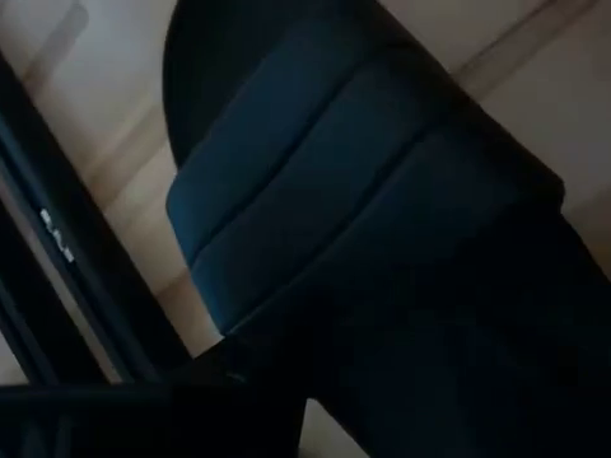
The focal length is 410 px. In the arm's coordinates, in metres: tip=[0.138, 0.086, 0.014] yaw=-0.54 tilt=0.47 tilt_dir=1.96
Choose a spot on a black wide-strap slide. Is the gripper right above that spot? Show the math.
Black wide-strap slide: at (346, 218)
Going straight down, the gripper lands at: (374, 304)
Error right in the image ≈ -0.001 m
Error up in the image ≈ 0.024 m
Image right, in the arm's axes = (cos(yaw), sin(yaw)) = (cos(-0.54), sin(-0.54)) = (0.858, -0.514)
Image up, in the arm's axes = (-sin(yaw), cos(yaw)) = (0.514, 0.858)
Move = error right × image right + error up × image up = -0.001 × (0.858, -0.514) + 0.024 × (0.514, 0.858) = (0.011, 0.021) m
Target = tip + move = (0.138, 0.086) + (0.011, 0.021) = (0.149, 0.107) m
Length of the move = √(0.011² + 0.021²) = 0.024 m
Lined up (within 0.02 m)? 0.024 ≥ 0.02, so no
